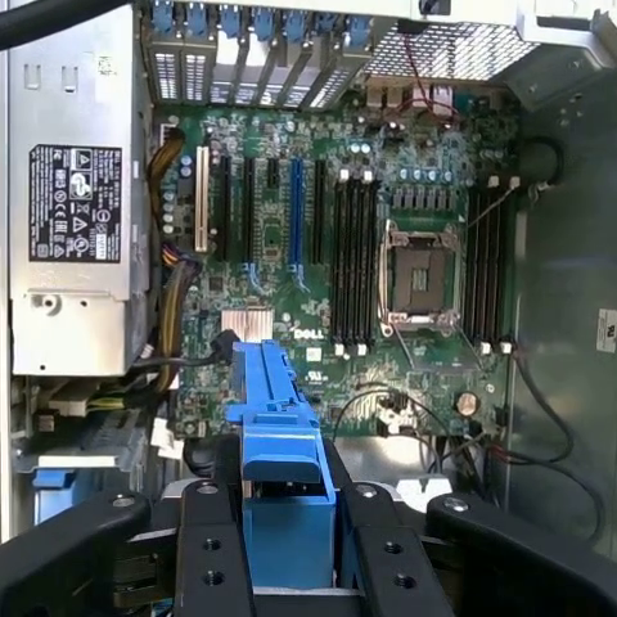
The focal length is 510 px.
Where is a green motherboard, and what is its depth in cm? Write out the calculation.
Location: (420, 170)
Opposite edges: (337, 112), (349, 435)
Size in pixels = √((349 − 337)² + (435 − 112)²) = 323 px
Physical size ≈ 28.9 cm
Distance from the camera = focal length × physical size / size in pixels = 510 × 28.9 / 323 = 45.6 cm
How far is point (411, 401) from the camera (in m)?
0.463
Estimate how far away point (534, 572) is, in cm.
8.6
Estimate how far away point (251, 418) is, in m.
0.133
